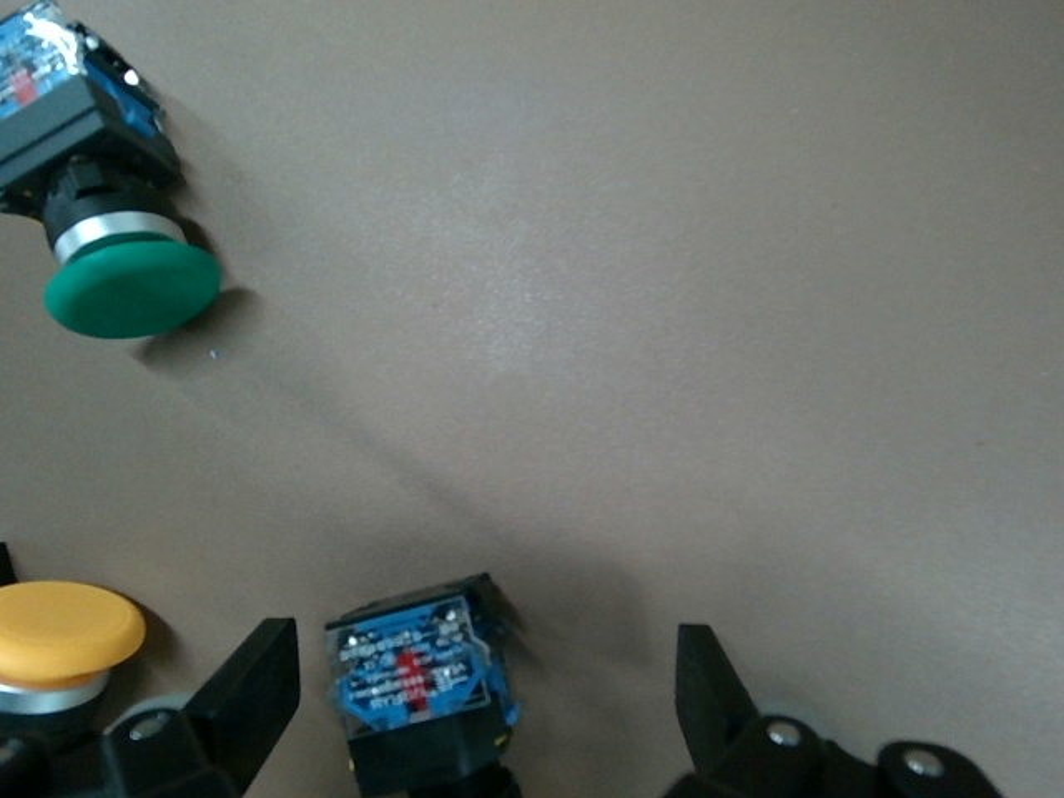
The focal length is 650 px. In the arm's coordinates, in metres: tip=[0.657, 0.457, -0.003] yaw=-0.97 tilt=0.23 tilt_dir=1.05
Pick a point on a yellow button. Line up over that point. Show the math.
Yellow button: pixel (64, 630)
Where the gripper would land: (493, 635)
Gap right in the image: about -0.099 m
Gap up in the image: about 0.006 m
Image right, in the arm's axes = (cos(yaw), sin(yaw)) = (cos(-0.97), sin(-0.97)) = (0.565, -0.825)
Image up, in the arm's axes = (-sin(yaw), cos(yaw)) = (0.825, 0.565)
Move = gap right * image right + gap up * image up = -0.099 * (0.565, -0.825) + 0.006 * (0.825, 0.565) = (-0.051, 0.085) m
Goal = tip + move = (0.657, 0.457) + (-0.051, 0.085) = (0.606, 0.542) m
Distance to move = sqrt((-0.051)^2 + 0.085^2) = 0.099 m
Lined up before the move (within 0.02 m)? 0.099 >= 0.02, so no
